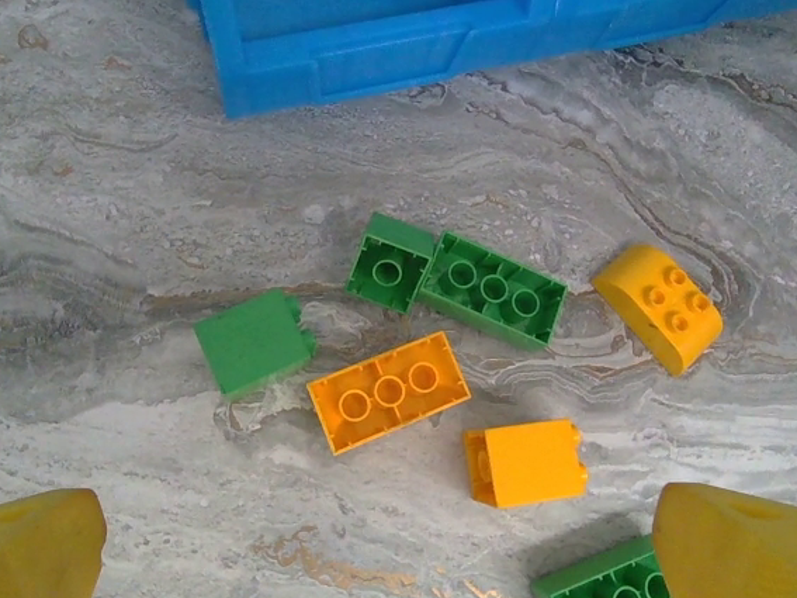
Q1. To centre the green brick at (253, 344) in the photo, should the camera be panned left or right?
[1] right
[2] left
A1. [2] left

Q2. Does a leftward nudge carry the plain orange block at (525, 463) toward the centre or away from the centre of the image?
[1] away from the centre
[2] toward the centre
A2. [2] toward the centre

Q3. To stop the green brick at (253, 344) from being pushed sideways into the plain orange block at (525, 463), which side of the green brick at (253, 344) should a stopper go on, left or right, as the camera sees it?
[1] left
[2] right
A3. [2] right

